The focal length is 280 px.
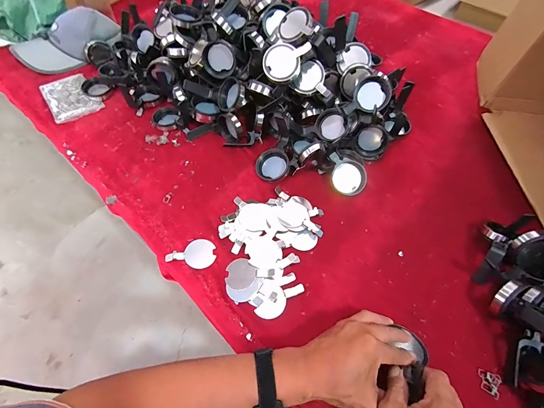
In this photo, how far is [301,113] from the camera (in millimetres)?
614

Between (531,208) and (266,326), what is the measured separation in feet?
1.809

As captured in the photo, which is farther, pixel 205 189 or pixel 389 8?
pixel 389 8

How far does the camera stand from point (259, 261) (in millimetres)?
474

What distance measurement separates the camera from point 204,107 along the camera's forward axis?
623 mm

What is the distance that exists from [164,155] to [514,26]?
2.760 feet

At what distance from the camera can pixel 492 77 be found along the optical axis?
2.157 ft

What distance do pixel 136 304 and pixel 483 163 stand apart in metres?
1.186

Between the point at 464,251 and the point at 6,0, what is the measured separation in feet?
3.973

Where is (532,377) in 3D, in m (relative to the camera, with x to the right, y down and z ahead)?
(0.358, 0.238, 0.385)

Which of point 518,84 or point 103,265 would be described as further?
point 103,265

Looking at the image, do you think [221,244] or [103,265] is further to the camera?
[103,265]

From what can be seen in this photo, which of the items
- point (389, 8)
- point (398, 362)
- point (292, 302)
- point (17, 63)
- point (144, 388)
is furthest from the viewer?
point (389, 8)

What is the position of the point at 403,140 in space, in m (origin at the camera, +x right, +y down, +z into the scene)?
(0.297, -0.144, 0.631)

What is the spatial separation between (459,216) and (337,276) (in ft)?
0.898

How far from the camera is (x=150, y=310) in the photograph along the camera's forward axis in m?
1.069

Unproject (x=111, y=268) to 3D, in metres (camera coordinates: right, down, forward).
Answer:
(-0.646, 0.258, 1.128)

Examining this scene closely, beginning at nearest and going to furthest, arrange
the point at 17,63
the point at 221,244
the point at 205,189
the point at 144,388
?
the point at 144,388
the point at 221,244
the point at 205,189
the point at 17,63

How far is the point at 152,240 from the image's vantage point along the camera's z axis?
1.624ft

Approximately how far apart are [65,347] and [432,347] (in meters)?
1.177

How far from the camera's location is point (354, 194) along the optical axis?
1.842 ft

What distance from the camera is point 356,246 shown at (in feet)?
1.665

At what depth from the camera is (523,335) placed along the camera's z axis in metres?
0.400
